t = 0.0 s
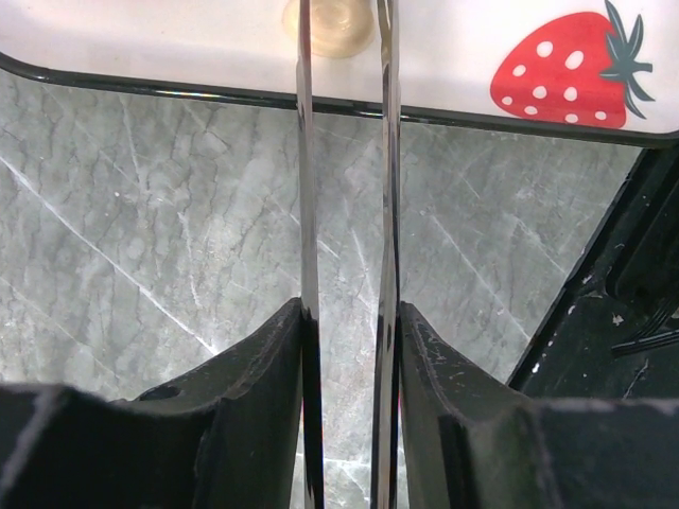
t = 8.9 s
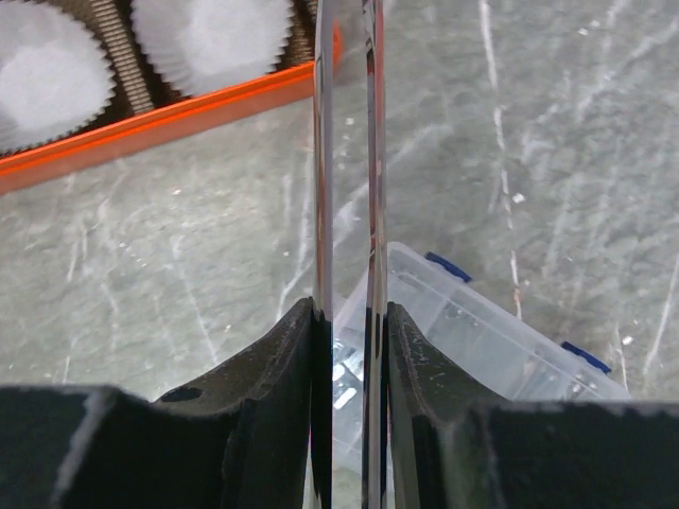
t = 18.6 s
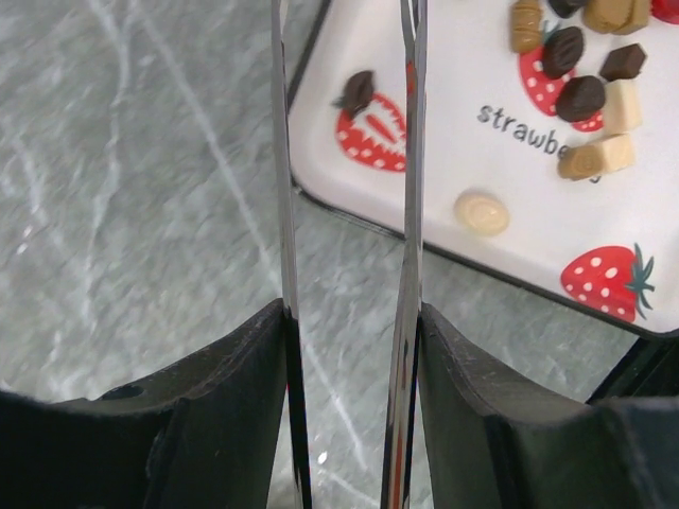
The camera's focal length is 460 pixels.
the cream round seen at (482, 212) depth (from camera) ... 30.1 centimeters
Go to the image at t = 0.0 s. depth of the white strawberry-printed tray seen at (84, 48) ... 19.2 centimeters
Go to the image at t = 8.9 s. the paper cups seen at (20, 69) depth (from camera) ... 27.3 centimeters
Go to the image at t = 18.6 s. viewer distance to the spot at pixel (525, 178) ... 31.7 centimeters
